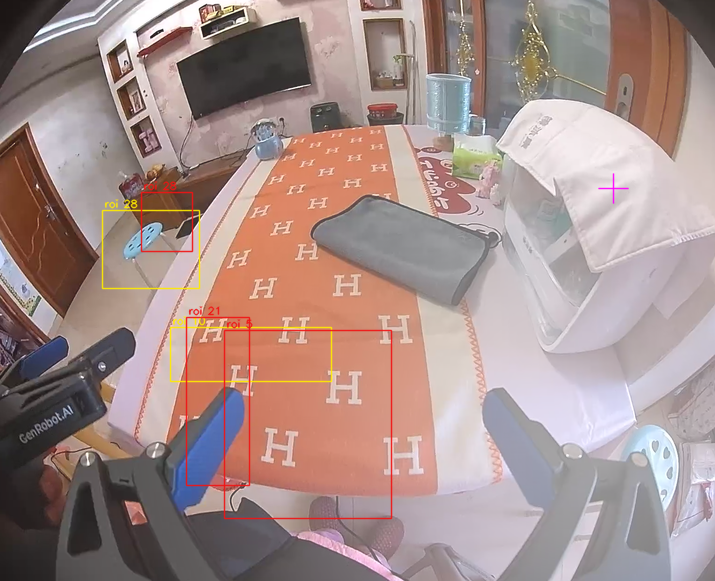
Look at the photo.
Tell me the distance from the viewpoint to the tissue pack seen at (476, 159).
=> 62.1 cm
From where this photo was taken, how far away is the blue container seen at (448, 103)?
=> 66.7 cm
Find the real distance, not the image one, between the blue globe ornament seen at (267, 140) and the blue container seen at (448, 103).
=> 61.2 cm
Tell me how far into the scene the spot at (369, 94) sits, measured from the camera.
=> 182.9 cm
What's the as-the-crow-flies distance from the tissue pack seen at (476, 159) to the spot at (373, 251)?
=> 41.1 cm
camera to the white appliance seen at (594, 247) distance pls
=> 17.7 cm
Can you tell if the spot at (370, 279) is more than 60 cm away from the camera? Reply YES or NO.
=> NO
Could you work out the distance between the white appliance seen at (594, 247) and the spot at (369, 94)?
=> 222.3 cm
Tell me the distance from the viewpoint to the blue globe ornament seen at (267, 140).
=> 87.0 cm
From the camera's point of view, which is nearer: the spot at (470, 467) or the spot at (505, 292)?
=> the spot at (470, 467)
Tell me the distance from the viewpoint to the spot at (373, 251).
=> 47.5 cm
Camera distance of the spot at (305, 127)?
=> 212.5 cm
